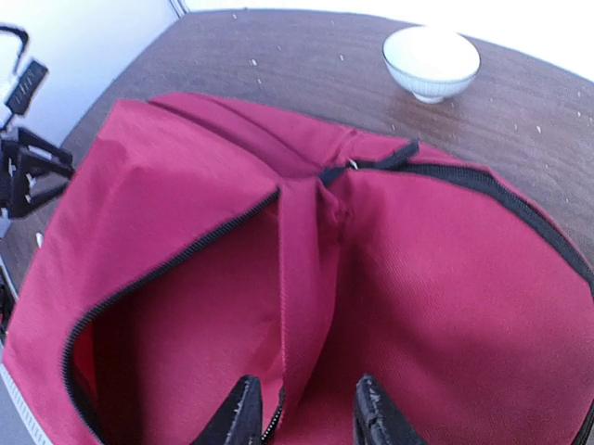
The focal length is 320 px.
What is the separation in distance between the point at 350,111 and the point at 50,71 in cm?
62.9

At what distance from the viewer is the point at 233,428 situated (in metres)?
0.063

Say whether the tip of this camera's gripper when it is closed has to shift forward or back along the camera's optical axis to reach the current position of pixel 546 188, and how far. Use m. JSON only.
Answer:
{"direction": "forward", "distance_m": 0.167}

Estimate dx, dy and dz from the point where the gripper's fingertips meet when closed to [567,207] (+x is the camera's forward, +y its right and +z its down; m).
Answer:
(0.153, 0.273, -0.068)

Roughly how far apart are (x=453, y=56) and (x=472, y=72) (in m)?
0.057

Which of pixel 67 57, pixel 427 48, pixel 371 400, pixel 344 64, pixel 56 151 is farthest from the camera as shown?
pixel 67 57

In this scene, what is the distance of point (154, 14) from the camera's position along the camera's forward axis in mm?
620

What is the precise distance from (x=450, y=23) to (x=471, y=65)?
197mm

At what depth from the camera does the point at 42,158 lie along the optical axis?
220mm

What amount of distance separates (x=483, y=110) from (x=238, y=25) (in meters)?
0.474

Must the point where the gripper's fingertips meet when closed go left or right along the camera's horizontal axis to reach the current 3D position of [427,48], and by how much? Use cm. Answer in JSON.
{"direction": "right", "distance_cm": 15.2}

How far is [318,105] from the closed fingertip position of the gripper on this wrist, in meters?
0.344

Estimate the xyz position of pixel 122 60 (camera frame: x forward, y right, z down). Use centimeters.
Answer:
(60.6, -43.4, -38.6)

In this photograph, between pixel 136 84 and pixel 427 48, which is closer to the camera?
pixel 427 48

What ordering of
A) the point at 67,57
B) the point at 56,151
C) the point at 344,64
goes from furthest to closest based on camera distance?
the point at 67,57 > the point at 344,64 > the point at 56,151

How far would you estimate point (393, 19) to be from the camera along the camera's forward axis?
434mm

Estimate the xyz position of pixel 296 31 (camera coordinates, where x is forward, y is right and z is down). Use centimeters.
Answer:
(46.8, -0.9, -32.2)

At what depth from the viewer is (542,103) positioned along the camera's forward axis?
0.304 metres

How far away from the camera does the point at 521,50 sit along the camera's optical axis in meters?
0.367

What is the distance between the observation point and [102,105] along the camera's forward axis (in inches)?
20.80

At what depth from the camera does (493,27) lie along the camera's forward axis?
0.365 metres

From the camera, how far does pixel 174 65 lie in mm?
514

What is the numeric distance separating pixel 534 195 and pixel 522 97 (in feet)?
0.486

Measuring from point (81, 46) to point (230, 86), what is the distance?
430 mm

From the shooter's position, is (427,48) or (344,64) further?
(344,64)

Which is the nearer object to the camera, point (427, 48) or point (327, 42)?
point (427, 48)

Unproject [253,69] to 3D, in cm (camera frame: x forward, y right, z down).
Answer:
(43.9, -7.3, -22.9)
